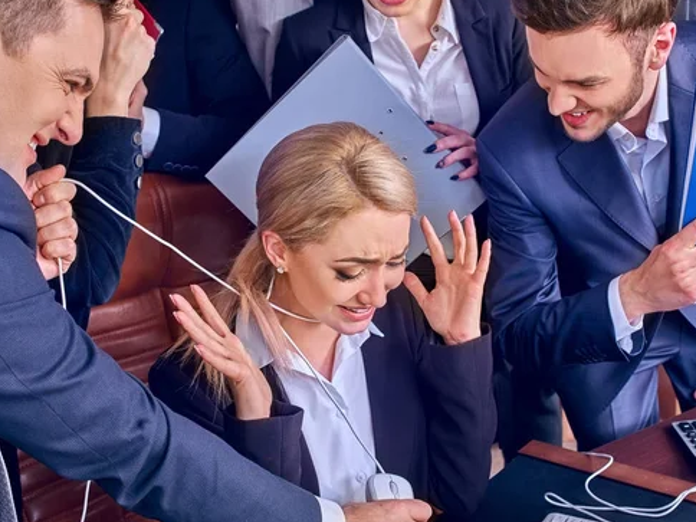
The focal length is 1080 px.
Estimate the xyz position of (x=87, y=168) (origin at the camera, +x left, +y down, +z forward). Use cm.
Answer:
(41, -14, 171)

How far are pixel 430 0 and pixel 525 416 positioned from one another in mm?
1023

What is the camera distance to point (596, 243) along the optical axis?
2068 millimetres

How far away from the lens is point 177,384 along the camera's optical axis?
1.64m

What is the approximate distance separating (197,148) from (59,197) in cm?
70

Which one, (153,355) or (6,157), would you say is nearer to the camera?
(6,157)

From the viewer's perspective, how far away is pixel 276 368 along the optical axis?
1688 millimetres

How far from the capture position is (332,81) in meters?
1.95

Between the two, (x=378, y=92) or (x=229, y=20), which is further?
(x=229, y=20)

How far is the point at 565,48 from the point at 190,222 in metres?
0.76

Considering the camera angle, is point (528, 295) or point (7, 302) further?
point (528, 295)

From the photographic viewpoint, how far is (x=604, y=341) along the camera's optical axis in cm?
196

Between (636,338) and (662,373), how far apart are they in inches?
30.2

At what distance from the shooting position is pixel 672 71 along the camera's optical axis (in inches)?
79.2

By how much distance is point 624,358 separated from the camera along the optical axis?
1.99m

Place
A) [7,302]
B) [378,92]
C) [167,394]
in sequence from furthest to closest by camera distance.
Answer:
[378,92] > [167,394] > [7,302]

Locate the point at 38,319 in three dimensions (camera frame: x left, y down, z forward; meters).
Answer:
(0.32, 0.06, 1.10)

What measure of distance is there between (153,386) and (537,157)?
842 mm

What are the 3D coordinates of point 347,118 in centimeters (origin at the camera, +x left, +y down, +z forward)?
(0, -26, 198)

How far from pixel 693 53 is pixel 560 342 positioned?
60 centimetres

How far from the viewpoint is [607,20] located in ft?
6.06

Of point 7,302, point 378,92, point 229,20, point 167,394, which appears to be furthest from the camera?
point 229,20

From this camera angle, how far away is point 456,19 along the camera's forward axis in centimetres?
217
